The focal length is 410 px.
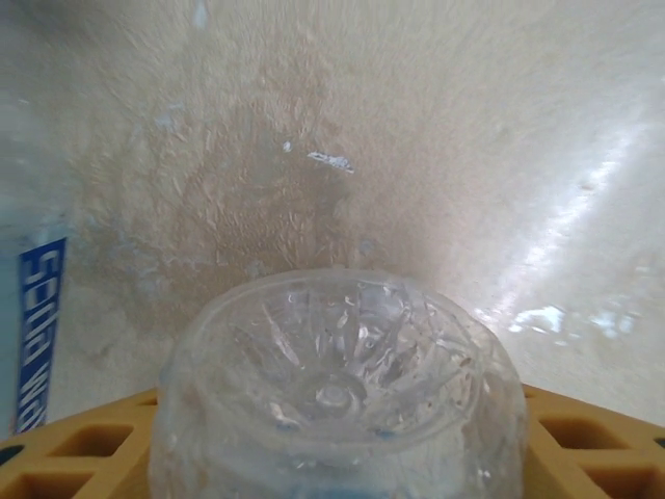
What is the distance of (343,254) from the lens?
0.374 ft

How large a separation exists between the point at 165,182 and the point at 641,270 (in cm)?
13.5

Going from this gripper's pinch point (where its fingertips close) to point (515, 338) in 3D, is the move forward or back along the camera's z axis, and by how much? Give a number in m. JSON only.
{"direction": "forward", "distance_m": 0.029}

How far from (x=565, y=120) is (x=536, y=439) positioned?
0.078 metres

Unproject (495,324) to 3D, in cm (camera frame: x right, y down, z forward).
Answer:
(5.0, 2.3, 12.1)

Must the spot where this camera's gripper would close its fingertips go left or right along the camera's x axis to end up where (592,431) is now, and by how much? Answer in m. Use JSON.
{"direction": "right", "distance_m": 0.045}

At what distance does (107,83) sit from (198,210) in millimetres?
38

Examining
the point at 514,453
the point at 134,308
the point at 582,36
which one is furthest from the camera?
the point at 134,308

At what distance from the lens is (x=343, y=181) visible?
10.8 centimetres

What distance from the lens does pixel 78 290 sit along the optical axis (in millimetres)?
119

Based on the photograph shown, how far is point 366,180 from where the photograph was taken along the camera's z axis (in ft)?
0.353

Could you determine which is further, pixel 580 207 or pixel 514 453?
pixel 580 207

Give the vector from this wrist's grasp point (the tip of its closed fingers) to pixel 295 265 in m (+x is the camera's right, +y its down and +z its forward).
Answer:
(-0.010, -0.029, 0.021)

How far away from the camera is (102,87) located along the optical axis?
0.100m

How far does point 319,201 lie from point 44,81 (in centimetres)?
7.5

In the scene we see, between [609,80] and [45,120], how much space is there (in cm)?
14.1

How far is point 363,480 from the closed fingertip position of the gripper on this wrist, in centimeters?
3.9

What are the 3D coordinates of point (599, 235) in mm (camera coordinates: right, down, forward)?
(75, -3, 112)

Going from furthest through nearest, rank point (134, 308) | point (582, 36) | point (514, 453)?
point (134, 308)
point (582, 36)
point (514, 453)

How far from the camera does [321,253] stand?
11.4 cm

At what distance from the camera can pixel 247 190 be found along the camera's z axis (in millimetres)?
108

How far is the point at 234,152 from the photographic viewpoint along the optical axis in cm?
10.5

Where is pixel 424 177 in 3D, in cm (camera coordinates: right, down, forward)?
(2.5, -1.8, 10.7)

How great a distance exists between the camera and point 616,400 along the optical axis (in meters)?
0.129

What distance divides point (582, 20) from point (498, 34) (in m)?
0.020

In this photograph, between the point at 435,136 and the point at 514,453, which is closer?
the point at 514,453
